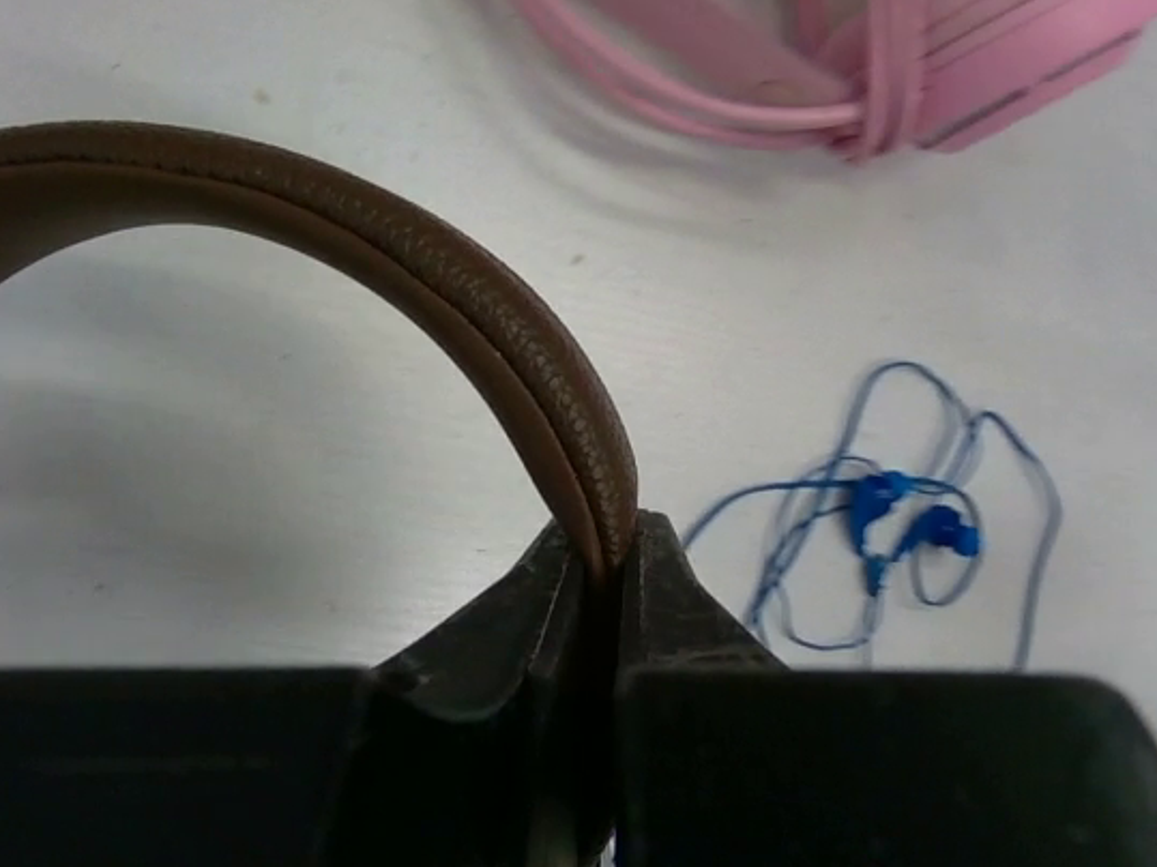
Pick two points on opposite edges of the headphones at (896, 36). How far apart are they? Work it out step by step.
True size ≈ 16.4 cm
Edge pixels: (542, 36), (1138, 36)
Size in pixels = 1138 − 542 = 596 px
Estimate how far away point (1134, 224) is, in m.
0.37
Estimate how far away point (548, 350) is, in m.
0.12
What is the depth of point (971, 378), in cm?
32.9
